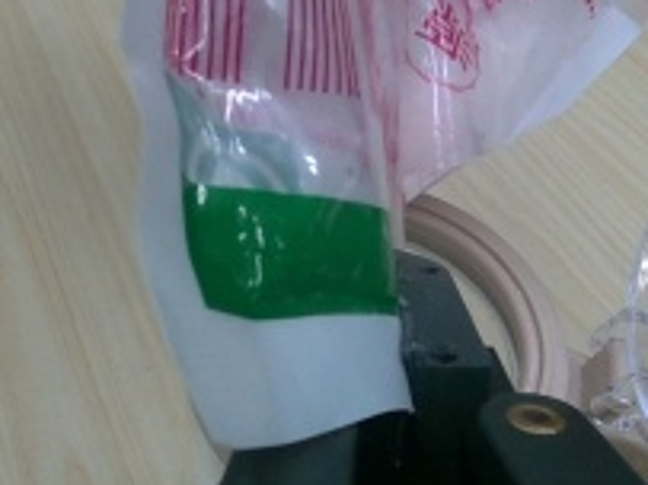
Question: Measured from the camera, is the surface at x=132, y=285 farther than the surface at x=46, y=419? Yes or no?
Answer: yes

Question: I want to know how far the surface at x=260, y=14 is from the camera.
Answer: Looking through the camera, the surface at x=260, y=14 is about 7.5 centimeters away.

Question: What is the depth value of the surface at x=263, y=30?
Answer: In this image, the depth of the surface at x=263, y=30 is roughly 7.5 centimeters.

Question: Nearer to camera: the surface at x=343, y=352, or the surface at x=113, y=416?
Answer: Comparing the surface at x=343, y=352 with the surface at x=113, y=416, the nearer to the camera is the surface at x=343, y=352.

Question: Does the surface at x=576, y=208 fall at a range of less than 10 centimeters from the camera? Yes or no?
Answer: no

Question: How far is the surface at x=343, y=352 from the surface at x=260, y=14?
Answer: The distance separating the surface at x=343, y=352 and the surface at x=260, y=14 is roughly 3.8 centimeters.

